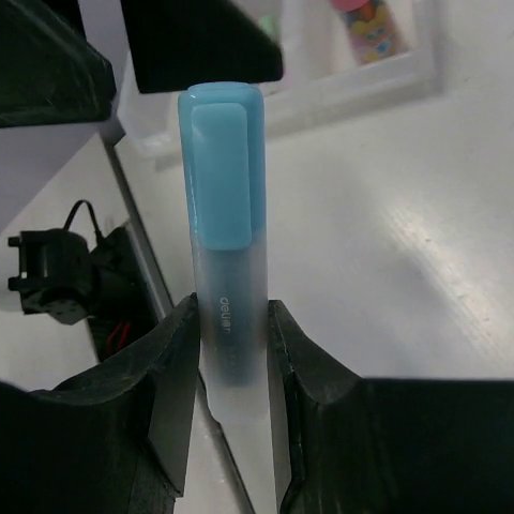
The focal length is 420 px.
Determine whether the blue marker at column 223, row 112 is narrower than 0.9 centimetres. True or false? -> false
